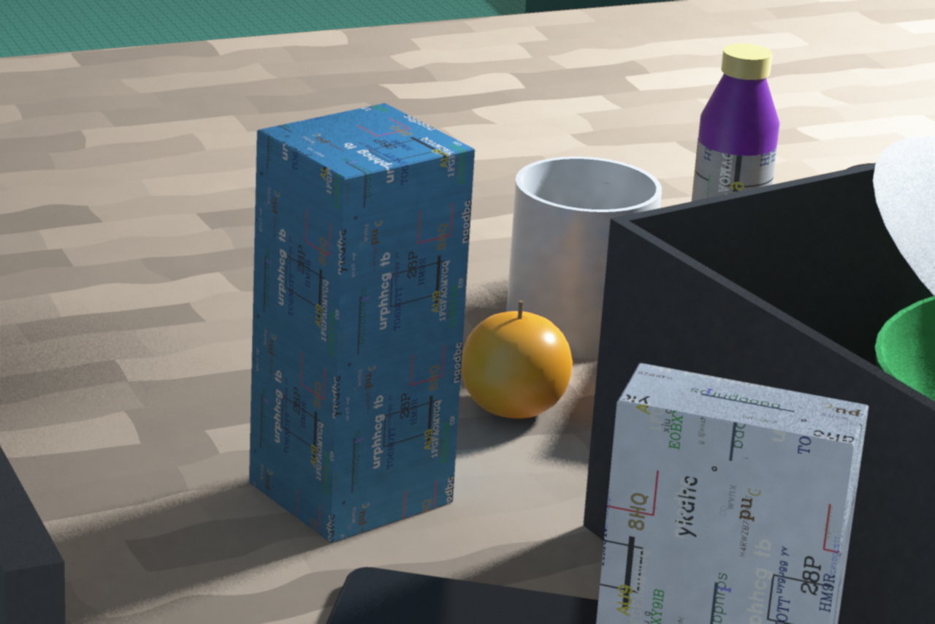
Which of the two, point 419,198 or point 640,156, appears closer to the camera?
point 419,198

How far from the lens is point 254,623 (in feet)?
3.742

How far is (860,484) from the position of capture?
105.2cm

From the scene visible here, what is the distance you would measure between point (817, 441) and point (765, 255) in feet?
0.975

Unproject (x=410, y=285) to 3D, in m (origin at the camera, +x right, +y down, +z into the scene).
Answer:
(-0.028, -0.013, 1.179)

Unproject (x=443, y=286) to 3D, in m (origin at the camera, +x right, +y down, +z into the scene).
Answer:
(-0.012, -0.012, 1.194)

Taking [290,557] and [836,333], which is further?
[836,333]

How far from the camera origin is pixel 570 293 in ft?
4.602

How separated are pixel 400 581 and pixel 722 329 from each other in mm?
199

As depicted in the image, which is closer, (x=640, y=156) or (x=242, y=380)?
(x=242, y=380)

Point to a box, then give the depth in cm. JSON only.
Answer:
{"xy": [358, 317], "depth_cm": 116.6}

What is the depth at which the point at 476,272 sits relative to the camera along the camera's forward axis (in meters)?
1.522

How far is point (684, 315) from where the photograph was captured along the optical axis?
113.5cm

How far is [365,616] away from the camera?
3.729 ft

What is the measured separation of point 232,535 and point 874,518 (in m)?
0.336

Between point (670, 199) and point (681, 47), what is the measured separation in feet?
1.074

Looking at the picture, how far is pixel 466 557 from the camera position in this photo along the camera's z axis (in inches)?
47.52

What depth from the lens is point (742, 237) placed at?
1.217 m
